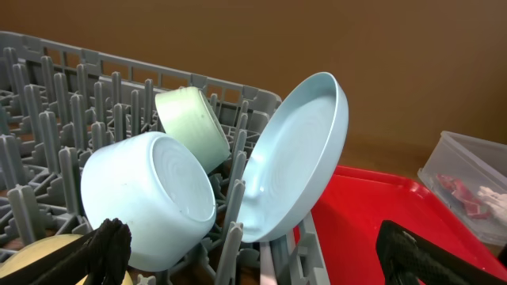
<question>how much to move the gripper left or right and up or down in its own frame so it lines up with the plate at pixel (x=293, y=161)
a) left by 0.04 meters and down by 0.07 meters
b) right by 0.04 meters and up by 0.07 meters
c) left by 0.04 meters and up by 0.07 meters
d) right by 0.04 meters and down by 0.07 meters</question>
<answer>d</answer>
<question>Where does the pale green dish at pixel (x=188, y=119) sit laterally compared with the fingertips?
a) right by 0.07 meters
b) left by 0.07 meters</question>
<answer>b</answer>
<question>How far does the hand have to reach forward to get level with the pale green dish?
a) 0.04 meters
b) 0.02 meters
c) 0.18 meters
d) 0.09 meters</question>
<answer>c</answer>
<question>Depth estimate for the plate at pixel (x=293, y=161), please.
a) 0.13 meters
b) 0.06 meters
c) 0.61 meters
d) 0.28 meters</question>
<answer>d</answer>
